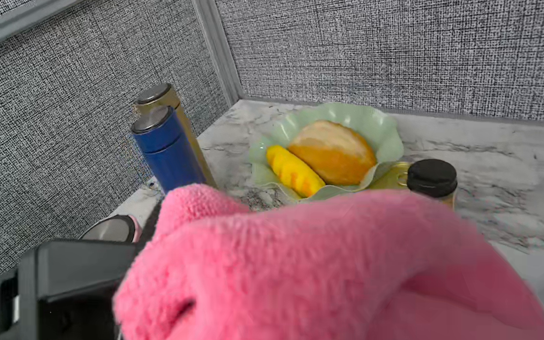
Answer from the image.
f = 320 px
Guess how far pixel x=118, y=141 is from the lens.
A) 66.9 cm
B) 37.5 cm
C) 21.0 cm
A) 66.9 cm
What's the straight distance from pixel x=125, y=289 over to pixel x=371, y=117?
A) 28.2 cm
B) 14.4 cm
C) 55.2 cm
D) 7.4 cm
C) 55.2 cm
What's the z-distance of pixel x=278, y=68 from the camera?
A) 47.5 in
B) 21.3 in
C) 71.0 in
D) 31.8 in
D) 31.8 in
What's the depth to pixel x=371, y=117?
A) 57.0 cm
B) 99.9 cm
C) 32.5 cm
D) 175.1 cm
A) 57.0 cm
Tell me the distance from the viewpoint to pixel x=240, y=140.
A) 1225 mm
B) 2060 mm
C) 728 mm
C) 728 mm
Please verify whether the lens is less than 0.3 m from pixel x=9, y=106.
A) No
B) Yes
A) No
